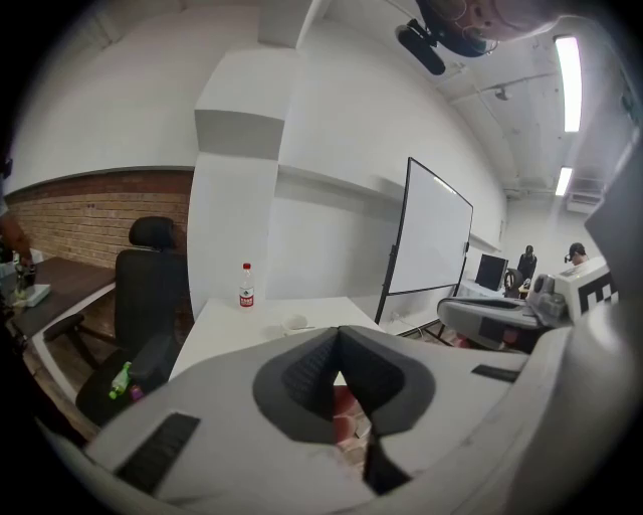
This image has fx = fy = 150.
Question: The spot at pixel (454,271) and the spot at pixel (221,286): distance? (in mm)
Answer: Just about 1821 millimeters.

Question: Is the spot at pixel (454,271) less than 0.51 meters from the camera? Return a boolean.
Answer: false

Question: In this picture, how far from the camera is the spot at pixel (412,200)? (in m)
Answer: That's 0.802 meters.

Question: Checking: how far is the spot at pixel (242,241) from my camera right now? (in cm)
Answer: I'd estimate 64.6 centimeters.

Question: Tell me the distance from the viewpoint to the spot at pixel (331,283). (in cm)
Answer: I'd say 106.9 centimeters.

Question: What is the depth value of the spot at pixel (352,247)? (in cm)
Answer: Around 107.5 centimeters.

